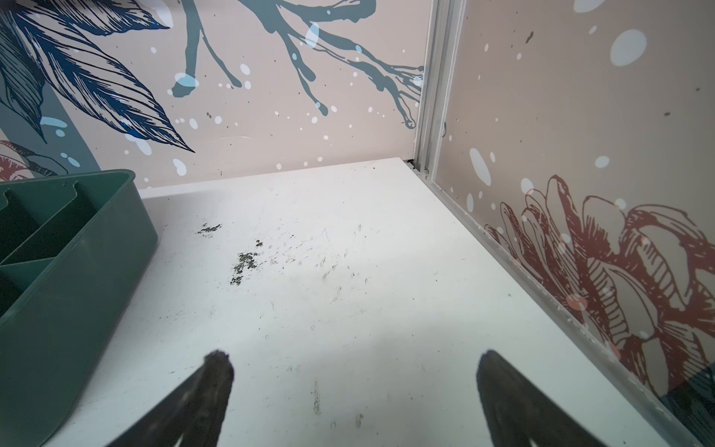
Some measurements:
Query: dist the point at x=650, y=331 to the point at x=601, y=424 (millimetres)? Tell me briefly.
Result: I'd say 105 millimeters.
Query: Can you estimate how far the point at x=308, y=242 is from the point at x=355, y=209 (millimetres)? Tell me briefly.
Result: roughly 92 millimeters
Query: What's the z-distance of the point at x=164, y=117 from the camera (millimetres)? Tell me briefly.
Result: The depth is 396 millimeters.
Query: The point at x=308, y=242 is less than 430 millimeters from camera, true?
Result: Yes.
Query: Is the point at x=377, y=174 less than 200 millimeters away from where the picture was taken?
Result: No.
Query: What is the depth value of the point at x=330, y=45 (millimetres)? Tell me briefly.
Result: The depth is 399 millimeters.
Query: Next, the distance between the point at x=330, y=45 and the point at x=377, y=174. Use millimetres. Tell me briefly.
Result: ~207 millimeters
